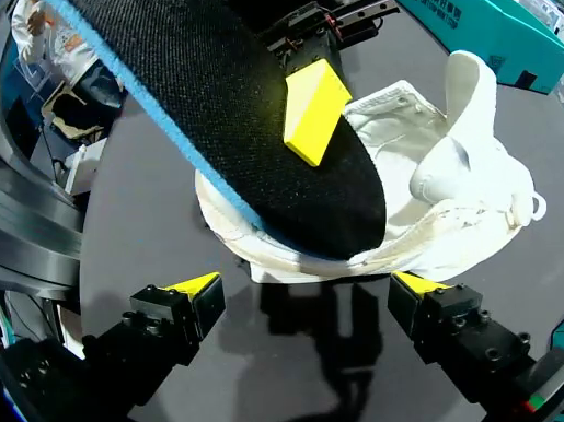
- distant one of the point at (168, 235), the point at (391, 375): The point at (168, 235)
- distant one of the point at (239, 308), the point at (370, 86): The point at (370, 86)
- distant one of the point at (418, 53), the point at (317, 58): The point at (418, 53)
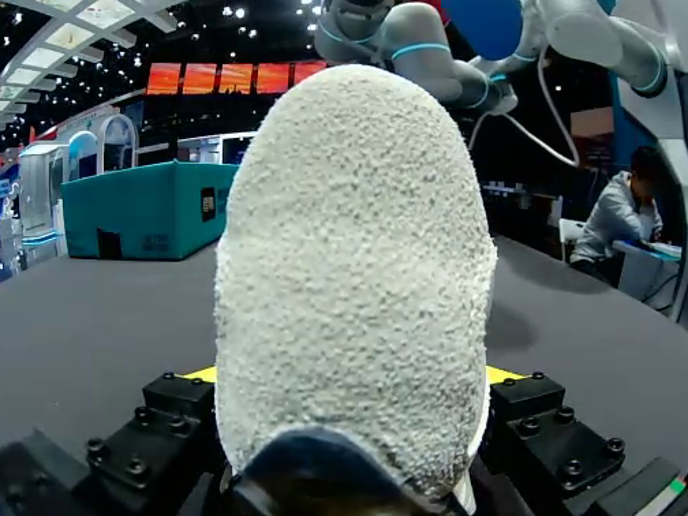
- distant one of the point at (210, 75), the point at (382, 452): The point at (210, 75)
- distant one of the point at (265, 49), the point at (283, 225): The point at (265, 49)
- distant one of the point at (247, 26), the point at (126, 257): The point at (247, 26)
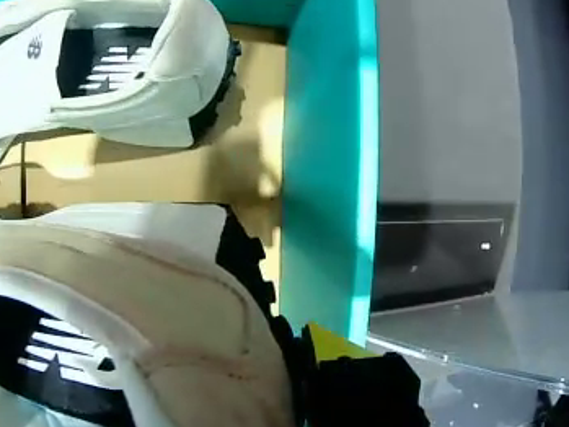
- distant one of the point at (62, 165), the point at (437, 124): The point at (437, 124)
- distant one of the point at (5, 214), the point at (429, 103): The point at (429, 103)
- distant one of the point at (317, 7), the point at (82, 5): The point at (317, 7)
